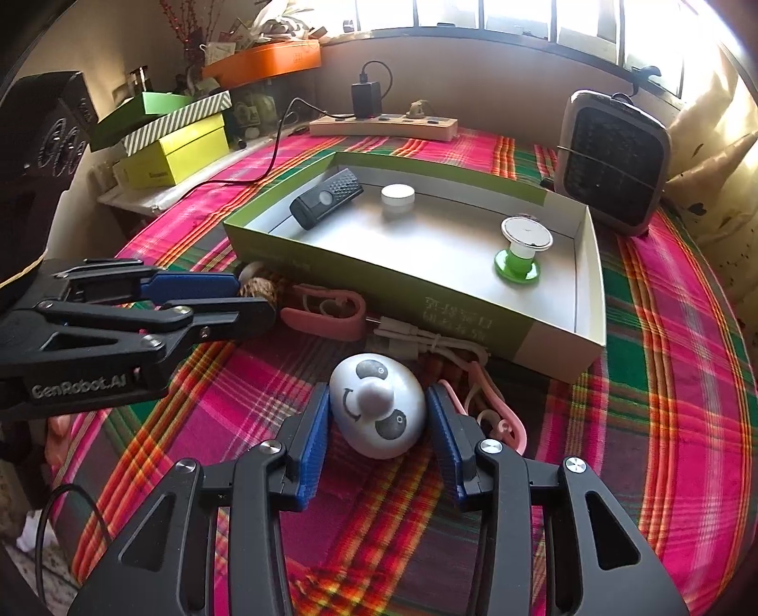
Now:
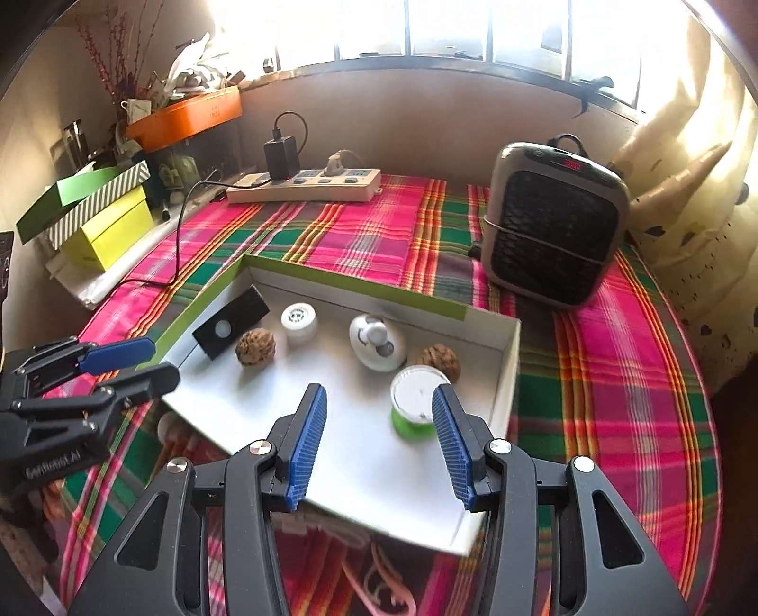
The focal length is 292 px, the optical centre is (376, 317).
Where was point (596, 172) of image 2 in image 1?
[646, 118]
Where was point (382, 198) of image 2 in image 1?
[460, 141]
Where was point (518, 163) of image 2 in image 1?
[585, 102]
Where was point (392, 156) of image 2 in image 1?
[465, 115]
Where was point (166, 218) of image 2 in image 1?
[243, 146]
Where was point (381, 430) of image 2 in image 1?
[485, 276]
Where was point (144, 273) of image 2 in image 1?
[225, 178]
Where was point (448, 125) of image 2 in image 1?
[517, 93]
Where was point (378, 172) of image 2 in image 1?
[455, 121]
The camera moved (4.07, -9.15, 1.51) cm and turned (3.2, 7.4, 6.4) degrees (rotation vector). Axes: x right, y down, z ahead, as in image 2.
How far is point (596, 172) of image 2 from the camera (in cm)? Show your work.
Same point in image 1: (646, 118)
Lens distortion: too large to triangulate
Depth ≈ 14.5 cm
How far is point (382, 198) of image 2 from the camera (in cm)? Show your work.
Same point in image 1: (460, 141)
Lens distortion: too large to triangulate
Depth ≈ 39.0 cm
